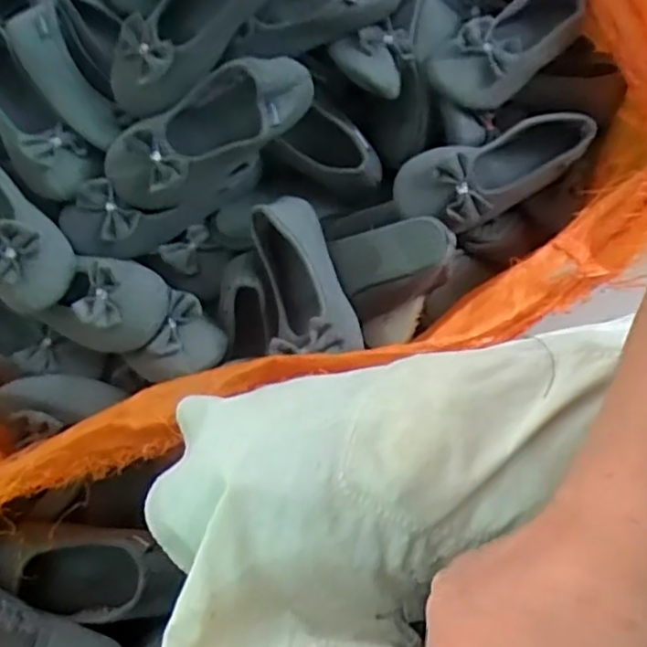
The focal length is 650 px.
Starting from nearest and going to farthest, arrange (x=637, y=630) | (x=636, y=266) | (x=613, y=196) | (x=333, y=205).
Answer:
(x=637, y=630) < (x=636, y=266) < (x=613, y=196) < (x=333, y=205)

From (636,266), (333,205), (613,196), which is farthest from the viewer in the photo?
(333,205)

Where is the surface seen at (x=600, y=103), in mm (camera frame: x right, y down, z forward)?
(365, -289, 857)

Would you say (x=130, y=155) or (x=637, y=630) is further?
(x=130, y=155)

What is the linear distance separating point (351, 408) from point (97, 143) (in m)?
0.550

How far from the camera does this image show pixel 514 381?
0.386m

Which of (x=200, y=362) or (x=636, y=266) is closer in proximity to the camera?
(x=636, y=266)

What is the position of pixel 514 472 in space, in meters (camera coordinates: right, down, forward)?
(0.106, 0.083, 0.362)

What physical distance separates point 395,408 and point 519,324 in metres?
0.257

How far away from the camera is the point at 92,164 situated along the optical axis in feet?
2.518

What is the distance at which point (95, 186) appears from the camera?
0.745 meters

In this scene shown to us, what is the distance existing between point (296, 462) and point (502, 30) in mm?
685

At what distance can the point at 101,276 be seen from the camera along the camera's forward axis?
70.0cm

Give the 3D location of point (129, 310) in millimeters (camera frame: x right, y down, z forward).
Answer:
(-211, -14, 708)

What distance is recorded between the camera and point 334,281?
700mm

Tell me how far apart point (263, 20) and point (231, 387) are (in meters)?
0.446

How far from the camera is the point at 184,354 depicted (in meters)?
0.704

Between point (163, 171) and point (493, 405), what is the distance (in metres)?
0.496

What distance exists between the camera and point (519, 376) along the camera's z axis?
0.389 m

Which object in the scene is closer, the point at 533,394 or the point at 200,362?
the point at 533,394

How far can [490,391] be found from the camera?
14.80 inches

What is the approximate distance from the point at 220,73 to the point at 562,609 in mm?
658

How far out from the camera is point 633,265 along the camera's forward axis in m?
0.594
